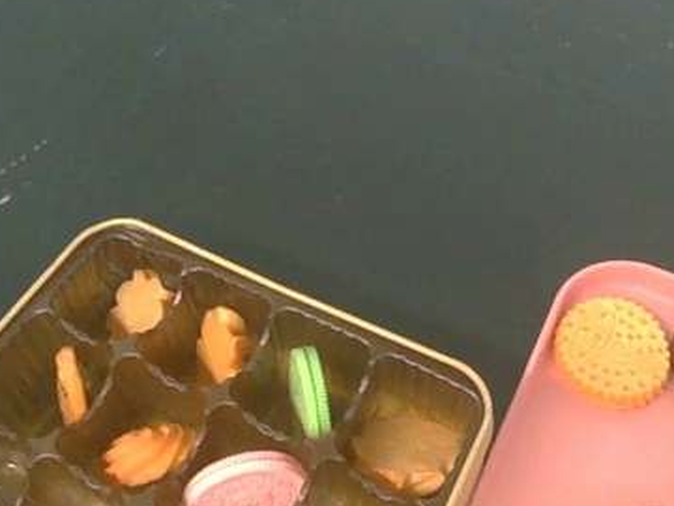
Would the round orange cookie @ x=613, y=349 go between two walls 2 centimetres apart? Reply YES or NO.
NO.
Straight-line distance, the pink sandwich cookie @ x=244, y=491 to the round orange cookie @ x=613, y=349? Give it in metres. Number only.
0.158
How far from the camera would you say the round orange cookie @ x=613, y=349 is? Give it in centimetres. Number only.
33.6
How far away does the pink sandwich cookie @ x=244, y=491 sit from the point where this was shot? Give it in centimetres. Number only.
27.1
